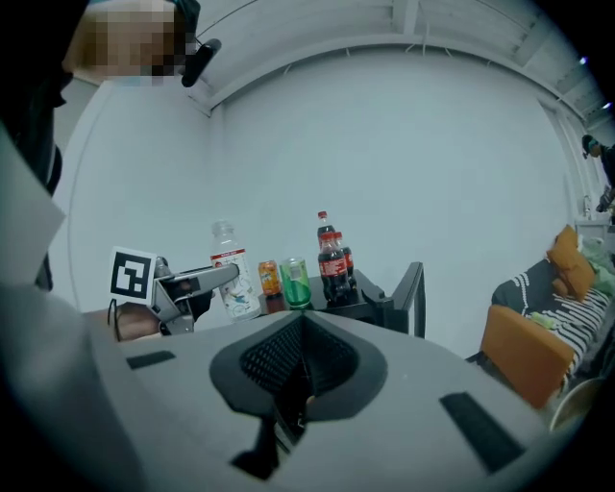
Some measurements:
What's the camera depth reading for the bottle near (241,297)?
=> 0.237 metres
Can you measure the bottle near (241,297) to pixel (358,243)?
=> 0.680 metres
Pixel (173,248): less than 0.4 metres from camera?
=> No
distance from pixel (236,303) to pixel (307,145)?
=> 0.945 metres
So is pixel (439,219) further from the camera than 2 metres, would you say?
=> No
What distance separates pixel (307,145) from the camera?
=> 0.829 metres
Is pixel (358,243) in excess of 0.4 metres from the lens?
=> Yes
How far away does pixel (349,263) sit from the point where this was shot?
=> 0.347 metres
